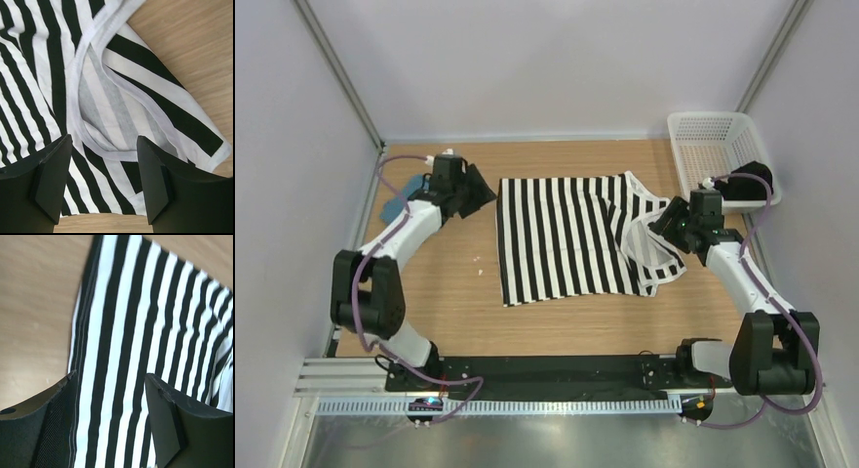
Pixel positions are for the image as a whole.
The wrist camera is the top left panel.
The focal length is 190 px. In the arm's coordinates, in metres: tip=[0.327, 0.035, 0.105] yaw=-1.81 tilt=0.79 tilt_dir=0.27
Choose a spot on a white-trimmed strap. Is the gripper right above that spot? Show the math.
White-trimmed strap: pixel (75, 87)
Where the gripper would land: (137, 117)
Gap right in the image ≈ -0.083 m
Gap up in the image ≈ 0.033 m
Image right, in the arm's axes = (cos(yaw), sin(yaw)) = (cos(-1.81), sin(-1.81)) = (-0.237, -0.972)
Image up, in the arm's axes = (-sin(yaw), cos(yaw)) = (0.972, -0.237)
Move = gap right × image right + gap up × image up = -0.083 × (-0.237, -0.972) + 0.033 × (0.972, -0.237) = (0.052, 0.073) m
New position = tip + move = (0.327, 0.035) + (0.052, 0.073) = (0.379, 0.108) m
Distance to move = √(0.052² + 0.073²) = 0.090 m
Lined up (within 0.02 m)? 0.090 ≥ 0.02, so no
